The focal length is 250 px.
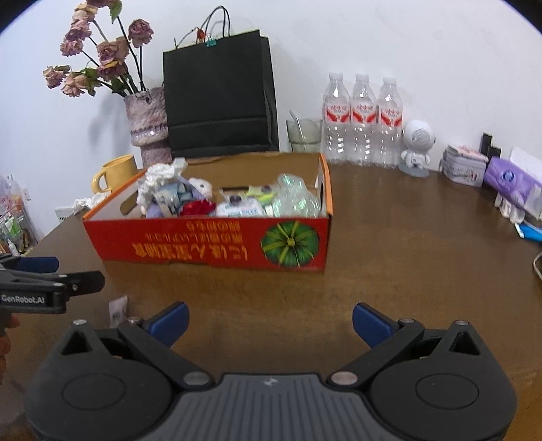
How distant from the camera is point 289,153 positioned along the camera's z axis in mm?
419

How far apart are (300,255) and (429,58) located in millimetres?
599

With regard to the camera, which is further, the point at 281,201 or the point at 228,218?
the point at 281,201

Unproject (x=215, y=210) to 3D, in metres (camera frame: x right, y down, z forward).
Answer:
(-0.071, -0.044, 0.318)

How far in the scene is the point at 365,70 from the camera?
18.31 inches

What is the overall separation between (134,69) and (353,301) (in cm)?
79.4

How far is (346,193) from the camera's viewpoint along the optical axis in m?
0.44

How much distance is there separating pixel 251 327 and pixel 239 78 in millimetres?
483

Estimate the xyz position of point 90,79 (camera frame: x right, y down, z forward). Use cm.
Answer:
(-46.2, -42.2, 41.3)

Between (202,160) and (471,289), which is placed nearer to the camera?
(471,289)

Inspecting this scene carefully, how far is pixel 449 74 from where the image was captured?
399mm

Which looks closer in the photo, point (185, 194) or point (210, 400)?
point (210, 400)

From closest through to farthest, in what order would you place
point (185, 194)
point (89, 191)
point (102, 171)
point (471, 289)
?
point (471, 289)
point (185, 194)
point (102, 171)
point (89, 191)

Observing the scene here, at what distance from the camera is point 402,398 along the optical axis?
44mm

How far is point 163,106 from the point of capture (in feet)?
1.76

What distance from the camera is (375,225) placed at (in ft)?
1.14

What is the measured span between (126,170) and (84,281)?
0.49 metres

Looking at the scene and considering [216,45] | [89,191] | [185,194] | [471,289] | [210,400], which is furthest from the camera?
[89,191]

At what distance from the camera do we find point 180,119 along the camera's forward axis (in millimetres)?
521

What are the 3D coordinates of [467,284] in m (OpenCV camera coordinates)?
(0.233, 0.048, 0.231)

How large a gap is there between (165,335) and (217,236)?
0.548ft

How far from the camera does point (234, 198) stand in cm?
31.8

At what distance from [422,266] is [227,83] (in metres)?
0.50
